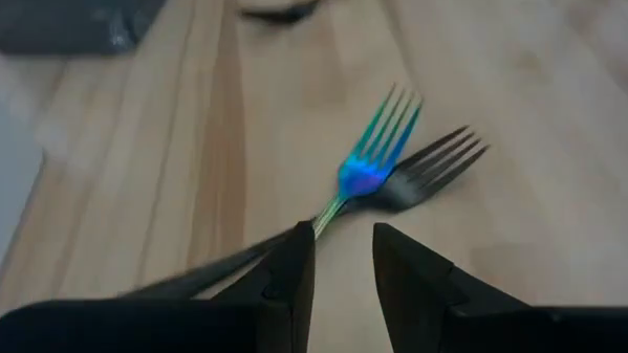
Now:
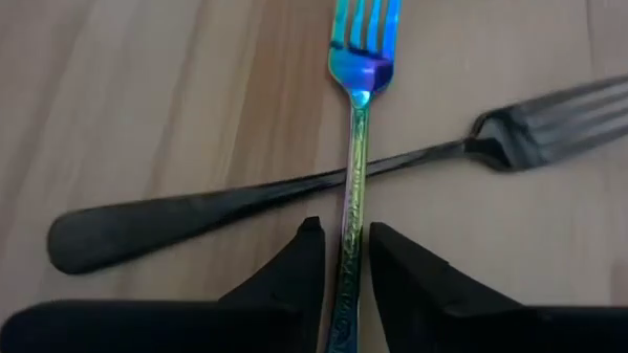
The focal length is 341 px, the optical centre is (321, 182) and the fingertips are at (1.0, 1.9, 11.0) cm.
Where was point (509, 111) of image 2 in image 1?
[390, 173]
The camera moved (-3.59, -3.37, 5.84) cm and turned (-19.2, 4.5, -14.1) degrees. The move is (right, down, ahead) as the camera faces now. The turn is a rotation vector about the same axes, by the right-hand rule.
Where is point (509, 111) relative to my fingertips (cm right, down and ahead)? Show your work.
Match in image 1: (390, 173)
Lens distortion: small
Corrected for the turn = (390, 173) rotated by (19.2, -4.5, 14.1) degrees = (380, 70)
Shift in x = 380 - 509 = -129 px
Pixels from centre = 380 - 321 = 59 px
Depth = (focal length × move right - pixels from centre × move ahead) / shift = (341 × (-3.59) - 59 × 5.84) / (-129) = (-1224.19 - 344.56) / (-129) = -1568.75 / (-129) = 12.2 cm
Right of the camera = (x - centre x) × depth / focal length = (509 - 321) × 12.2 / 341 = 6.7 cm
Down from the camera = (y - centre y) × depth / focal length = (111 - 182) × 12.2 / 341 = -2.5 cm
Offset = (right, down, depth) - fingertips = (6.7, -2.5, 12.2) - (1.0, 1.9, 11.0) = (5.7, -4.4, 1.2) cm
Is that point where the fingertips would close? no
